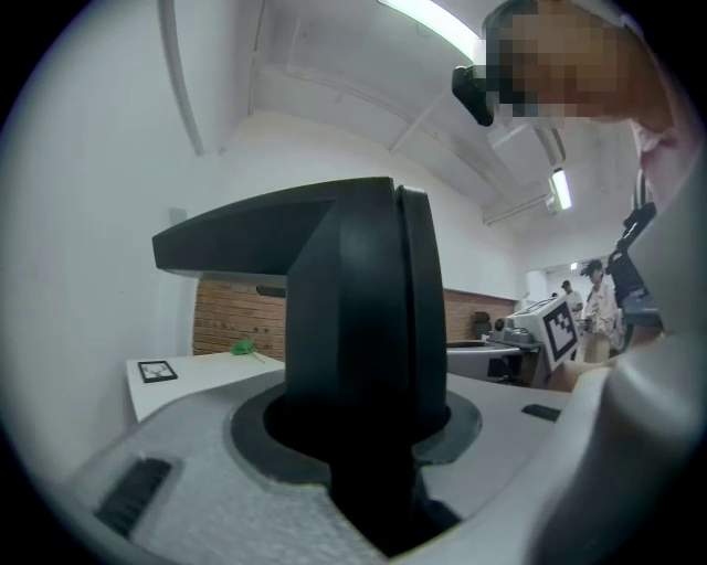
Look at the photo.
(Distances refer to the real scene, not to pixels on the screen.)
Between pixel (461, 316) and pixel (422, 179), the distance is 1.96 m.
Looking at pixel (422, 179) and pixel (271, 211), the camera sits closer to pixel (271, 211).
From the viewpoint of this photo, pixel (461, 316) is 2.06 m away.
